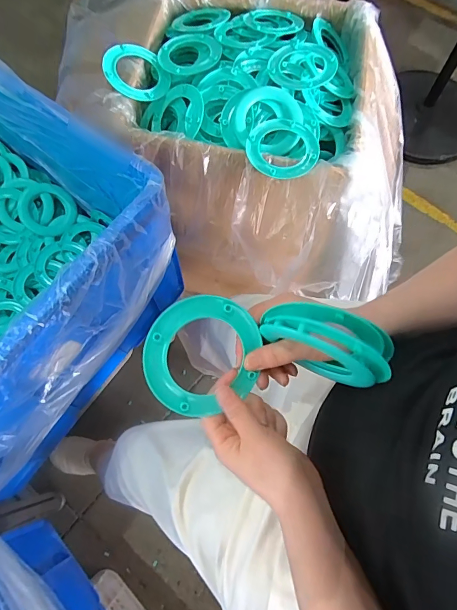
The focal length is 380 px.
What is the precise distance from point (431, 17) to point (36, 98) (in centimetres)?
187.2

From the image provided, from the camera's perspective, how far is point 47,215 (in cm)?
78.8

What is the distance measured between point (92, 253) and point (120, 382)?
2.225 feet

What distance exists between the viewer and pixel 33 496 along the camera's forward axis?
2.870ft

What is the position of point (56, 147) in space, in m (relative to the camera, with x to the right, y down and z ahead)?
(-0.279, -0.255, 0.617)

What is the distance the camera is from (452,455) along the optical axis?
21.4cm

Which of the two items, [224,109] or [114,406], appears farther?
[114,406]

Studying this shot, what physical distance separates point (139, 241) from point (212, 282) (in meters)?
0.56

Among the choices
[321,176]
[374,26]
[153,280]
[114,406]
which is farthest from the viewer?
[114,406]

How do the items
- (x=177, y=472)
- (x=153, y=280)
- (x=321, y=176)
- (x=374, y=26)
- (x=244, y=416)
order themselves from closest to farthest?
(x=244, y=416) < (x=177, y=472) < (x=321, y=176) < (x=153, y=280) < (x=374, y=26)

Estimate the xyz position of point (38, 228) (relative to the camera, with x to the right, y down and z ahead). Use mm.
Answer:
(-375, -150, 752)

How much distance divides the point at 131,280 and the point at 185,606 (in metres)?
0.83

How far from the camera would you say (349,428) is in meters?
0.34

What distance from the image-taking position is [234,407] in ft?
1.09

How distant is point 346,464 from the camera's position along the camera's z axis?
32.8 cm

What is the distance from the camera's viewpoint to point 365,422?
330 millimetres

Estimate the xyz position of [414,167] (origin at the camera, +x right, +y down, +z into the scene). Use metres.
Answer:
(0.642, -0.472, 1.314)

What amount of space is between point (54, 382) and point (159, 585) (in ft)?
2.23

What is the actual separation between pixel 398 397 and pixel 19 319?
0.39 m

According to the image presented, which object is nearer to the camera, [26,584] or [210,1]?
[26,584]

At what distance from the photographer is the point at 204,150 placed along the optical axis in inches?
22.38

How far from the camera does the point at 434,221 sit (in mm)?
1243

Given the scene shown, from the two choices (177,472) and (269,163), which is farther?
(269,163)
